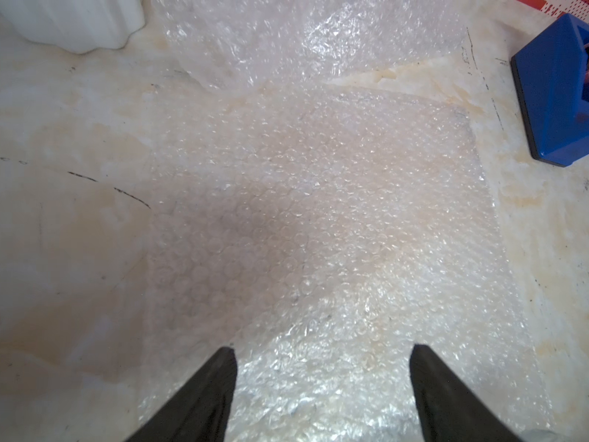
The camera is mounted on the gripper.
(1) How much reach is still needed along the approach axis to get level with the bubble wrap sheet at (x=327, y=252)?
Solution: Around 8.9 cm
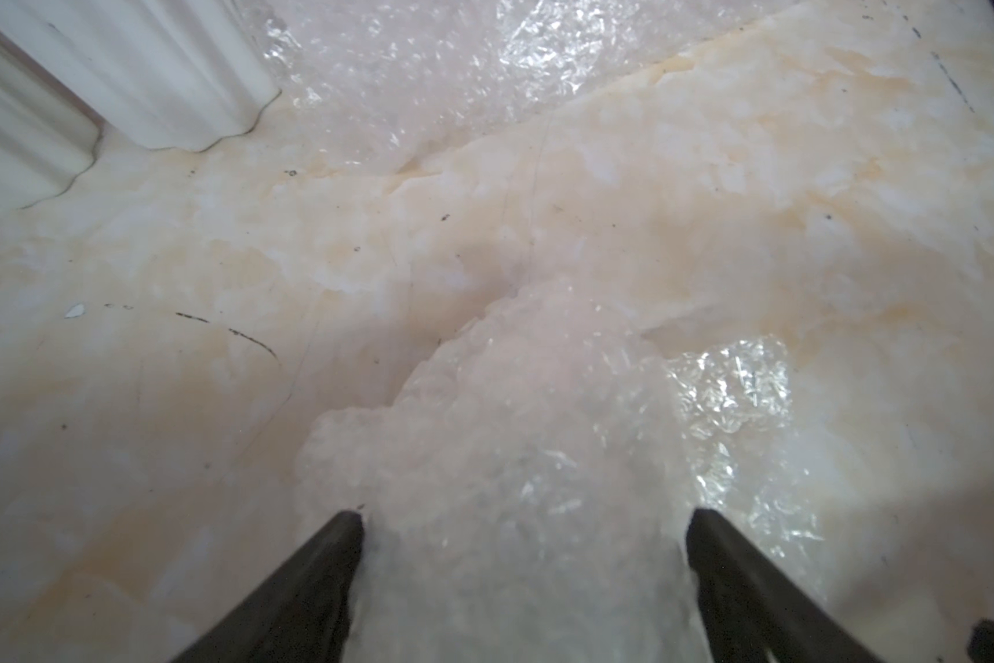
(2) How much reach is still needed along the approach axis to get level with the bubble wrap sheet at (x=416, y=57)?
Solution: Around 10.5 cm
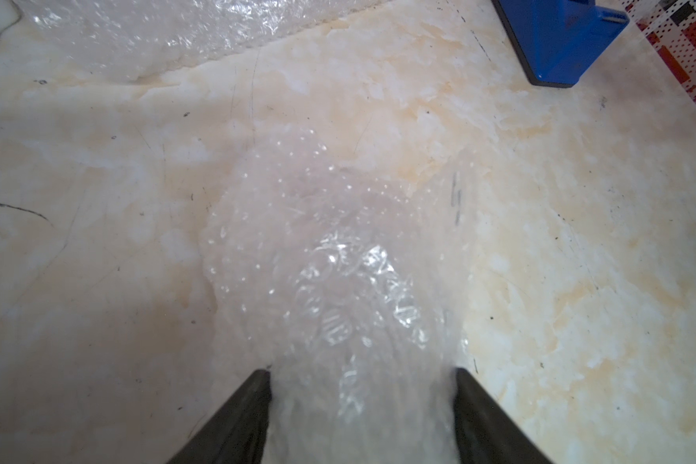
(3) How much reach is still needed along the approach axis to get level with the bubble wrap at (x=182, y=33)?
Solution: Around 13.4 cm
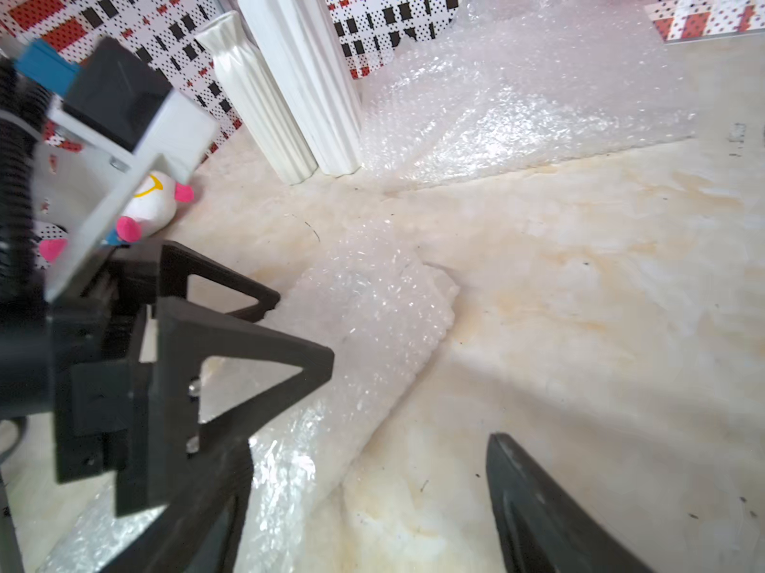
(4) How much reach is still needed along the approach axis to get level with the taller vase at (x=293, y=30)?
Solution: Around 31.5 cm
